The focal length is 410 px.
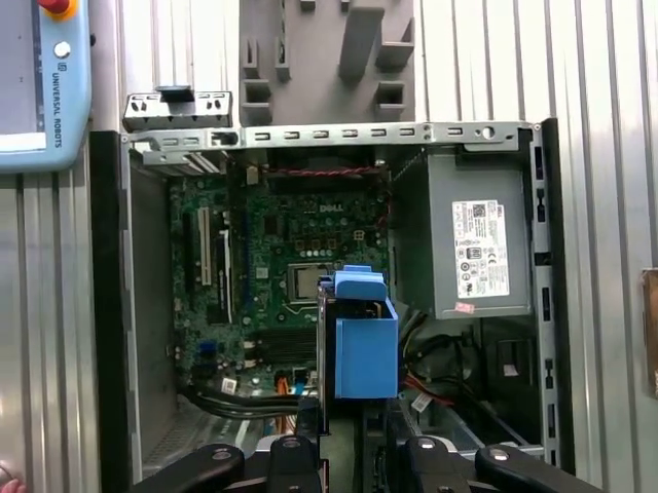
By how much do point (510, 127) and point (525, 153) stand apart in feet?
0.08

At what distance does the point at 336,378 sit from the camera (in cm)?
12.6

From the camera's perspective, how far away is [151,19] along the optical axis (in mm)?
475

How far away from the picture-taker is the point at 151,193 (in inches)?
15.95

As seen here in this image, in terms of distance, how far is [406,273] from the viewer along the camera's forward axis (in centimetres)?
42.3

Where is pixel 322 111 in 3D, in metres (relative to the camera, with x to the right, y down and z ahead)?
(-0.008, -0.164, 0.474)

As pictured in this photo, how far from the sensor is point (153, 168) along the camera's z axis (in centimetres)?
38.9

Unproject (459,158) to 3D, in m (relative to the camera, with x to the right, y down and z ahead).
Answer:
(0.103, -0.074, 0.323)

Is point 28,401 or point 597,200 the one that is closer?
point 28,401

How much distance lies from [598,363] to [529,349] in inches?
9.62

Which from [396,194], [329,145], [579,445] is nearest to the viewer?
[329,145]

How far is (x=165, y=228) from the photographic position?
0.44 meters

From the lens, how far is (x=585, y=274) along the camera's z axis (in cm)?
49.2

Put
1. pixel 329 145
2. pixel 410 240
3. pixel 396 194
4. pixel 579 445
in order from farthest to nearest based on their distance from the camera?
1. pixel 579 445
2. pixel 396 194
3. pixel 410 240
4. pixel 329 145

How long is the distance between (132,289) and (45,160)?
0.23 meters

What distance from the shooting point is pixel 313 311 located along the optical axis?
458 mm

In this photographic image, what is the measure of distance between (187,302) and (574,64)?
0.55m

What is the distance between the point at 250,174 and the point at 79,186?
8.14 inches

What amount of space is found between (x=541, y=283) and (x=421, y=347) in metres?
0.18

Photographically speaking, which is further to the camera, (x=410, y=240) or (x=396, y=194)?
(x=396, y=194)

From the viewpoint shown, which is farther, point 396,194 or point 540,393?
point 396,194

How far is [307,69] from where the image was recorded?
1.553 ft

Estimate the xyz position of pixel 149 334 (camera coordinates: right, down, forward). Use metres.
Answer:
(-0.170, 0.078, 0.383)
